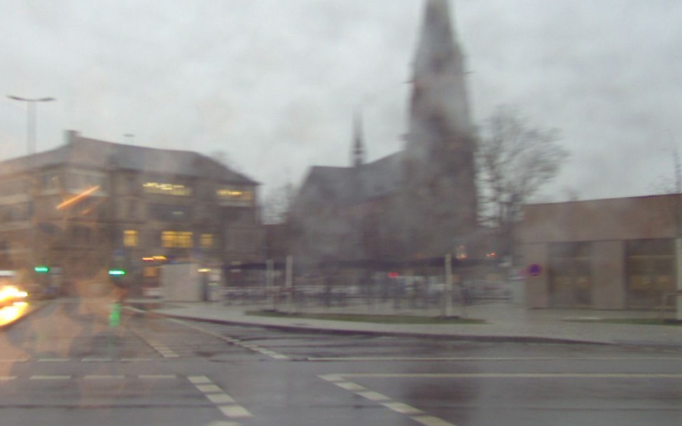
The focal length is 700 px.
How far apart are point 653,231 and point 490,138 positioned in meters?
54.3

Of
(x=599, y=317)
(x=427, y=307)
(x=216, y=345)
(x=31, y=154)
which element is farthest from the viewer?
(x=31, y=154)

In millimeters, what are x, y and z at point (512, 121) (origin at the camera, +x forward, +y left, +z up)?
(77836, -17770, 9315)

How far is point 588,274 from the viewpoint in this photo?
31.3 metres

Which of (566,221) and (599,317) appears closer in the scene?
(599,317)

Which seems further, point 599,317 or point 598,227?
point 598,227

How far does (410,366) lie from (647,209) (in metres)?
22.5

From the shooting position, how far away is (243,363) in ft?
34.5

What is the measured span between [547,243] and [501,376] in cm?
2357

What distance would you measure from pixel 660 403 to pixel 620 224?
709cm

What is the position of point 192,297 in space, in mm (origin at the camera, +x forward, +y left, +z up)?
(49742, 10916, -6028)

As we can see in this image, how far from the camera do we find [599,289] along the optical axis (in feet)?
101

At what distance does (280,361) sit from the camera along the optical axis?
10.8 m

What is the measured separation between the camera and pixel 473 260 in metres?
38.1

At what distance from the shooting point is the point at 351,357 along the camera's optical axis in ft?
37.9

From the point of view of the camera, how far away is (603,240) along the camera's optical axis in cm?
3077

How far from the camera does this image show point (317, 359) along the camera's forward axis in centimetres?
1128

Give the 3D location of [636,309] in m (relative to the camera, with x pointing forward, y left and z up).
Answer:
(30.11, -11.86, -3.89)

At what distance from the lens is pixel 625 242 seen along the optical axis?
1199 inches

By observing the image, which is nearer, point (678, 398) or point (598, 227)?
point (678, 398)

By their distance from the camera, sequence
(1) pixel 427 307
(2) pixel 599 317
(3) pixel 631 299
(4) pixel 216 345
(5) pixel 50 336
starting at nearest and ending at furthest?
1. (4) pixel 216 345
2. (5) pixel 50 336
3. (2) pixel 599 317
4. (3) pixel 631 299
5. (1) pixel 427 307

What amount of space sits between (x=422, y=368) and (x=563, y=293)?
23.0 meters

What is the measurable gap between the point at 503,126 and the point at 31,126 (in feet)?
181
